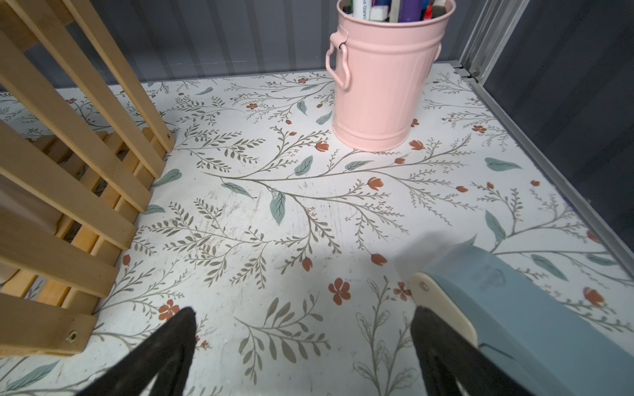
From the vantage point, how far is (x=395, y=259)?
7.13 inches

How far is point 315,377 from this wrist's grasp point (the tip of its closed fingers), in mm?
71

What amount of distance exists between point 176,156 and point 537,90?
460 millimetres

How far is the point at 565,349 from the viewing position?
103mm

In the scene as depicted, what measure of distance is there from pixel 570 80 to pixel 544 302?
0.921 feet

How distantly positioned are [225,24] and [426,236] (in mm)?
417

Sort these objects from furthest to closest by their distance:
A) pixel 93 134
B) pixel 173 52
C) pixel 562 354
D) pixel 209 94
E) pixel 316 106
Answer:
pixel 173 52
pixel 209 94
pixel 316 106
pixel 93 134
pixel 562 354

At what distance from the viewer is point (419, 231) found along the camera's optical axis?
19.4cm

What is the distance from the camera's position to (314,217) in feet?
0.677

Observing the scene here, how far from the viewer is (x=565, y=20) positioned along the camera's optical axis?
255 mm

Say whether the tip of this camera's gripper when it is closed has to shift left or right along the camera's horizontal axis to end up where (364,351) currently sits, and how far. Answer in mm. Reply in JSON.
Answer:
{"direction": "right", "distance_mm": 36}

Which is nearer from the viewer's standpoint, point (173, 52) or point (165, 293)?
point (165, 293)

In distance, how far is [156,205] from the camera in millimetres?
222

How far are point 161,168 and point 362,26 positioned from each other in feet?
0.787

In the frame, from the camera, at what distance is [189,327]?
0.088 meters

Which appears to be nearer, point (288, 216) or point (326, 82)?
point (288, 216)

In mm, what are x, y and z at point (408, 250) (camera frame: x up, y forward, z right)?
(-43, 185, 83)

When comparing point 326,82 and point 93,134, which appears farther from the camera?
point 326,82

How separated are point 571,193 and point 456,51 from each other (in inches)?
11.03

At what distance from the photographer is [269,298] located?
0.167m

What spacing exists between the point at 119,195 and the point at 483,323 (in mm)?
290

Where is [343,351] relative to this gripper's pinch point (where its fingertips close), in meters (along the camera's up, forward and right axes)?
(-0.045, 0.051, 0.022)

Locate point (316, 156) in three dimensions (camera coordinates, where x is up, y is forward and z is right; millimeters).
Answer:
(42, 253, 8)

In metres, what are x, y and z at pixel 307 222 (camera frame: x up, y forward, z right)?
(-0.023, 0.203, -0.002)

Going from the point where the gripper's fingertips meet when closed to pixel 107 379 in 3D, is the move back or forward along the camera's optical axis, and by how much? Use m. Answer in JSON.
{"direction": "back", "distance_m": 0.037}

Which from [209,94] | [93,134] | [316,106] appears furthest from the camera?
[209,94]

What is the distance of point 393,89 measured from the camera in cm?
20.7
